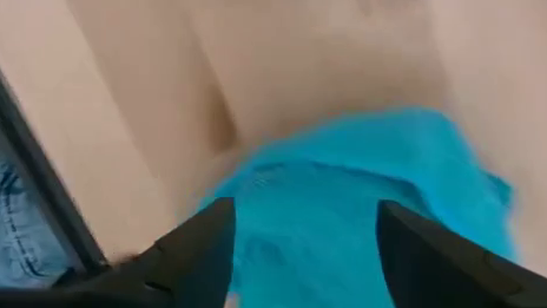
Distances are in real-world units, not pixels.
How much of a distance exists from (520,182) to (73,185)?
0.218 m

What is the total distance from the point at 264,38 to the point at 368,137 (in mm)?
62

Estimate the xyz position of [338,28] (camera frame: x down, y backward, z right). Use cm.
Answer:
(-5.4, -16.3, 2.8)

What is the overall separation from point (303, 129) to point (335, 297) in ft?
0.252

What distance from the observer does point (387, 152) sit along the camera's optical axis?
0.154 m

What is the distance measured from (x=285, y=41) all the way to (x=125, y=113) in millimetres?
82

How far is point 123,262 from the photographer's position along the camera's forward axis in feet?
0.672

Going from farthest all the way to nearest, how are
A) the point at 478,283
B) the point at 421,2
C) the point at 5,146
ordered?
1. the point at 5,146
2. the point at 421,2
3. the point at 478,283

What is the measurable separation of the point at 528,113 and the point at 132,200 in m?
0.192

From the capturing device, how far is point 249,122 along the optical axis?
6.98 inches

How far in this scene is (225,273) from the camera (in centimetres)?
9.0

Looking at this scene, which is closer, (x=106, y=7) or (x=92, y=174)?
(x=106, y=7)

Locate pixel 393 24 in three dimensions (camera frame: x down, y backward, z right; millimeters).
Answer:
(-55, -161, 51)

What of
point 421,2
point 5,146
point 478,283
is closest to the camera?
point 478,283

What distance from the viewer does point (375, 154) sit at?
0.507ft

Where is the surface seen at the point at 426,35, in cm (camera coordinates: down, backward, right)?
(-5.0, -16.2, 6.5)

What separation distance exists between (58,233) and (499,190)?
216 millimetres

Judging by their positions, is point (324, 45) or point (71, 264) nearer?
point (324, 45)

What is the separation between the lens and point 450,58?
0.164 meters

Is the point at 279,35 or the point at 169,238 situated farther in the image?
the point at 279,35

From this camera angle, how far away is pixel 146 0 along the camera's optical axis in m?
0.163

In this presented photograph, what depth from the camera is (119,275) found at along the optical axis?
6.3cm

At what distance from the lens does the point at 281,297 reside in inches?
6.91
